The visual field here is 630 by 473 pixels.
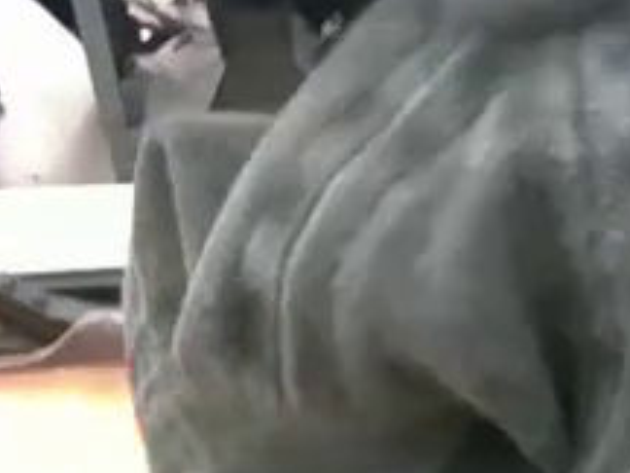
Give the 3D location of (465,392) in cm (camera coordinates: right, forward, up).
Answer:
(1.3, 8.2, -1.4)

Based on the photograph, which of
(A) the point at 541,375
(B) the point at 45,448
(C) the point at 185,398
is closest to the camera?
(A) the point at 541,375

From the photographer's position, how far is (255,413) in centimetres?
10.1

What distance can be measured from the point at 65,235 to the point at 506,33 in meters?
0.667

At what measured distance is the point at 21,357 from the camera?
0.634 meters

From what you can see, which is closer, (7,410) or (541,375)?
(541,375)

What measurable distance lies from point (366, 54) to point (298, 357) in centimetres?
3.0

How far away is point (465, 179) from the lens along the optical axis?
0.083 m

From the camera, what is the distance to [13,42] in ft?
9.282

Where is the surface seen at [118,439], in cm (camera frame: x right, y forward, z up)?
(-11.7, 59.7, -12.4)

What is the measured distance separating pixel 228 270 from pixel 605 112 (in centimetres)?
4.0

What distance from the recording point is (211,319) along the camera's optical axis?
10.0cm

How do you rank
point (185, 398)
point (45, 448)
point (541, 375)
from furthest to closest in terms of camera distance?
point (45, 448) → point (185, 398) → point (541, 375)

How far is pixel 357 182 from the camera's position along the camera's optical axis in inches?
3.48

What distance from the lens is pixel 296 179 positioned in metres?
0.095

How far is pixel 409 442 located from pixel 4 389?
1.937 feet

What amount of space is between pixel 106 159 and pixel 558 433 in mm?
2275

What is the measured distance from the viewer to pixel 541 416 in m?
0.080

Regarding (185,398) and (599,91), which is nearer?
(599,91)

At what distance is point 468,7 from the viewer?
92 mm

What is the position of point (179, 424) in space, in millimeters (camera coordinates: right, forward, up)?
(-15, 109, -21)

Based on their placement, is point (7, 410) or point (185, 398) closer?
point (185, 398)
